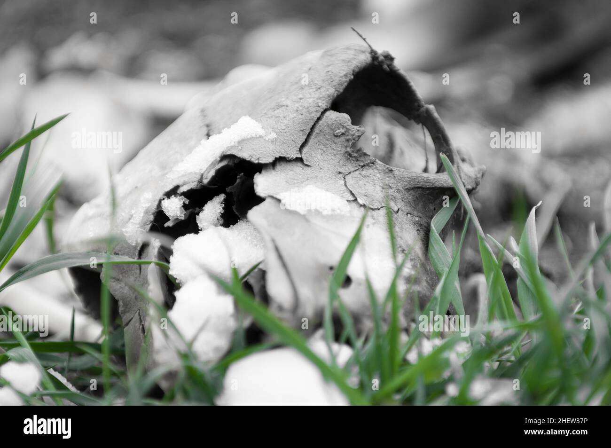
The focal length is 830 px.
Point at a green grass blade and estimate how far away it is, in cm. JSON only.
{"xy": [288, 337], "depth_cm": 16.4}
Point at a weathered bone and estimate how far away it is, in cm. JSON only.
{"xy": [271, 183], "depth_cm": 21.1}
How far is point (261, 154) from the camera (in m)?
0.22
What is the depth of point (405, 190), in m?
0.22
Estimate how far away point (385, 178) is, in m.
0.22
